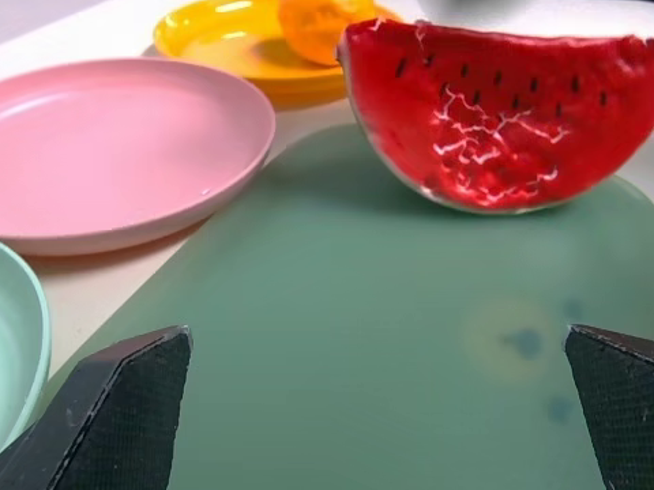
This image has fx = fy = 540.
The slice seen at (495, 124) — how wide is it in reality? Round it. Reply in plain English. I'd estimate 3 inches.
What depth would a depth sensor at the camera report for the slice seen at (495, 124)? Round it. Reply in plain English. Somewhere near 10 inches.
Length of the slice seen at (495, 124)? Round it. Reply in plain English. It measures roughly 5 inches.
